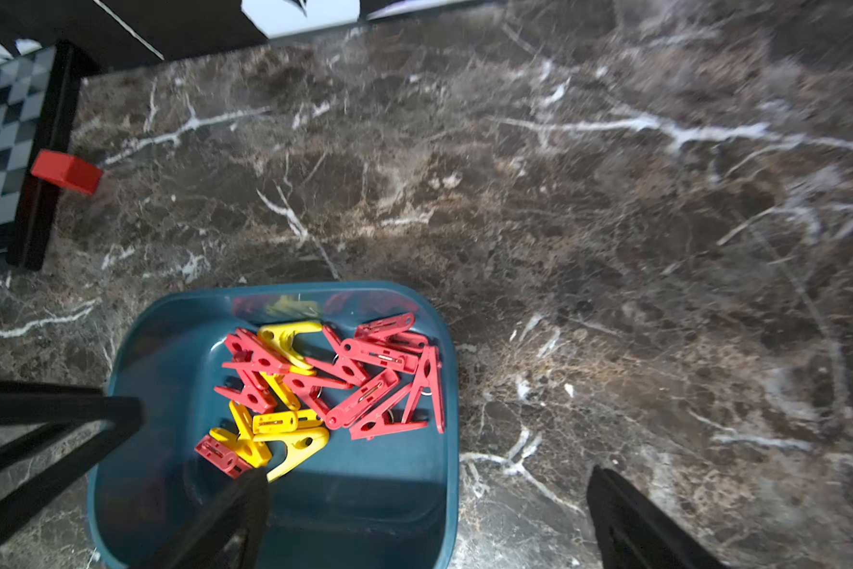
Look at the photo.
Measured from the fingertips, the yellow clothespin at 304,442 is 7.4 inches away.
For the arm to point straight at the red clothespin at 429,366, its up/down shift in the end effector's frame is 2.4 inches down.
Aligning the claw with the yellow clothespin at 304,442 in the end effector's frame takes 3.7 inches to the left and 4.5 inches down.
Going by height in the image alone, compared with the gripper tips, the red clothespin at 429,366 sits higher.
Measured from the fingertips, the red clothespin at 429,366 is 5.6 inches away.
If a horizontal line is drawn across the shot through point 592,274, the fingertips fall below it.
